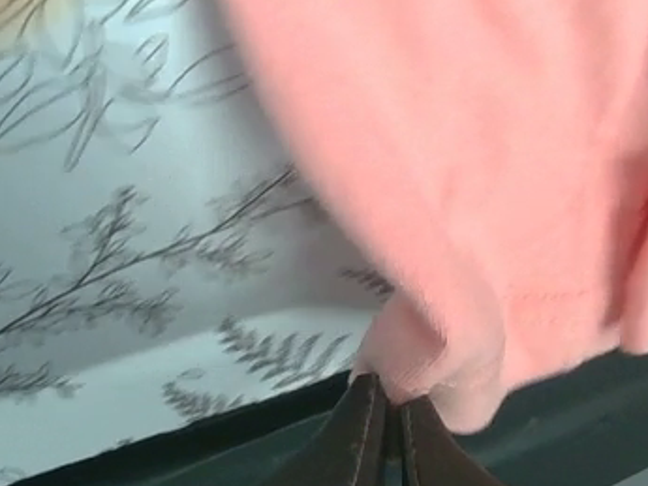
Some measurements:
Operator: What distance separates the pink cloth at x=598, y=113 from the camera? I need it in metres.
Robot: 0.167 metres
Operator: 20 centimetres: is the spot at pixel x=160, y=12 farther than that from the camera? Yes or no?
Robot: no
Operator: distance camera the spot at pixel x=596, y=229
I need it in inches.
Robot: 7.2 inches
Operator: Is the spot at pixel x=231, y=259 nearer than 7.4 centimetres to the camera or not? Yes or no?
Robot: no
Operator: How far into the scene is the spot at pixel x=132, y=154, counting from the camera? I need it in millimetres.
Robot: 131 millimetres
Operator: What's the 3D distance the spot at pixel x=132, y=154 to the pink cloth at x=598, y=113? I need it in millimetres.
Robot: 103 millimetres
